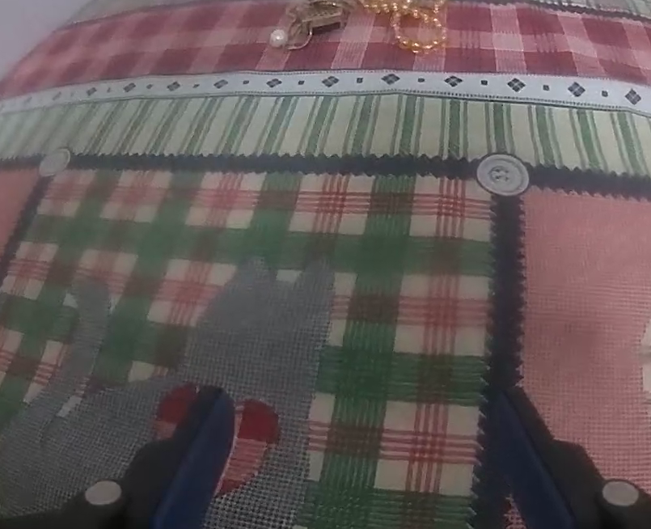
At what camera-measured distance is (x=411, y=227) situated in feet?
0.655

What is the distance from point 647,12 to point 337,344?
0.323m

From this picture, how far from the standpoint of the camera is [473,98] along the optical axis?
0.775 feet

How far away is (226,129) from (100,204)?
0.076m

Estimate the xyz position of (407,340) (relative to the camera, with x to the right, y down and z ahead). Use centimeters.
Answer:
(2.9, 2.8, 17.5)

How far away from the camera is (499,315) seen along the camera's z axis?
0.174 meters

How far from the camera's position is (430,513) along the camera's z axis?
143mm

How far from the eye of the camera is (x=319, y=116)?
24.5 cm

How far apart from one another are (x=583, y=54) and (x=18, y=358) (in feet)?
1.123

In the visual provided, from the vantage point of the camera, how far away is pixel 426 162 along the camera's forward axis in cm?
21.7

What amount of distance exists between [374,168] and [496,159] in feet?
0.184

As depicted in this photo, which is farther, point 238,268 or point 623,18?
point 623,18

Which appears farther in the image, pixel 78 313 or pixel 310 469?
pixel 78 313

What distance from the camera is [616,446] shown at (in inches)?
5.54

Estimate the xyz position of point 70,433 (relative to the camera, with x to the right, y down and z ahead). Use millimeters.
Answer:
(-104, 67, 173)

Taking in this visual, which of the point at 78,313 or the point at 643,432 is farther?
the point at 78,313

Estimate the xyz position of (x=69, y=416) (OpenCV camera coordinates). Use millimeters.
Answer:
(-106, 62, 178)

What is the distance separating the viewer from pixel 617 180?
0.196 metres

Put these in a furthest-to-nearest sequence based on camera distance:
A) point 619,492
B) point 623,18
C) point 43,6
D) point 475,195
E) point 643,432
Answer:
1. point 43,6
2. point 623,18
3. point 475,195
4. point 643,432
5. point 619,492

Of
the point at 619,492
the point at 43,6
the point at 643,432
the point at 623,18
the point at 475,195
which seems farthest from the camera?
the point at 43,6

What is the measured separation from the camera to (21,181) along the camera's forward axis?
0.261 metres

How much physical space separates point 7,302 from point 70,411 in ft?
0.256

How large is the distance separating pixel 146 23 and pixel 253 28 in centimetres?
10.1
